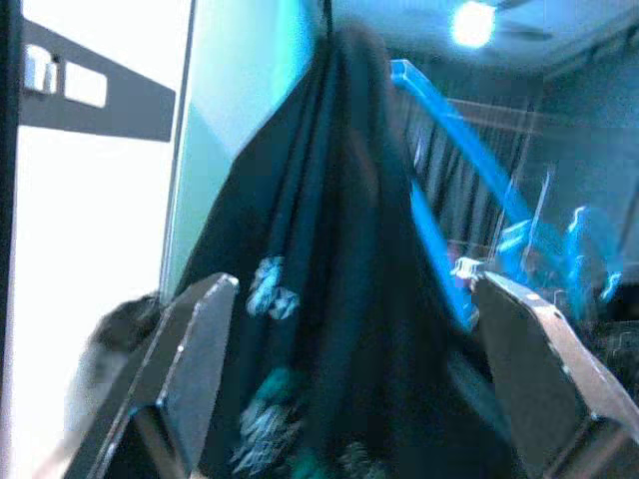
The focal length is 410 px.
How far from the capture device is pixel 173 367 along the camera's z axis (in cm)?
6.9

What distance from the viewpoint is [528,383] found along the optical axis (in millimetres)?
82

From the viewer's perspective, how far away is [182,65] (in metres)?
1.091

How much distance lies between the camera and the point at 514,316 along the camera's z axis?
0.090 meters

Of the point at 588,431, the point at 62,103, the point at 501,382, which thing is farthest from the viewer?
the point at 62,103

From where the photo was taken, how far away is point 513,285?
0.318ft

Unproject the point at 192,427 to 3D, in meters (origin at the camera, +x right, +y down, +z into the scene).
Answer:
(-0.025, 0.037, 0.079)

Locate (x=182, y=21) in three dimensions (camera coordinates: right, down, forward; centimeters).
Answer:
(-36.1, -56.4, 104.7)

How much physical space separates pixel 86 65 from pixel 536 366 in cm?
96.4

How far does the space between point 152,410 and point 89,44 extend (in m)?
0.952

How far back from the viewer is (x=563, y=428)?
0.071m

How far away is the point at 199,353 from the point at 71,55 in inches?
35.60

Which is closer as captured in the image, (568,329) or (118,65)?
(568,329)

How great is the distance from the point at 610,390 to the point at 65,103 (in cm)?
94.4

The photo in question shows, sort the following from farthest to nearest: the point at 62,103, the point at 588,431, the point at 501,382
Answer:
the point at 62,103 → the point at 501,382 → the point at 588,431

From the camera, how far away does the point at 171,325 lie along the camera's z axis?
79 millimetres

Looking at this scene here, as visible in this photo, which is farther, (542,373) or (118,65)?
(118,65)

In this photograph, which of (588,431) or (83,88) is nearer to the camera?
(588,431)

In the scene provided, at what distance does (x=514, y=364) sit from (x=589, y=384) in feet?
0.066

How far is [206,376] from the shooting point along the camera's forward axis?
0.286 ft

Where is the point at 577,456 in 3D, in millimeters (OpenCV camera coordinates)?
(45, 38, 70)

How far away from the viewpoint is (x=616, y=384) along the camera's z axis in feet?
0.226
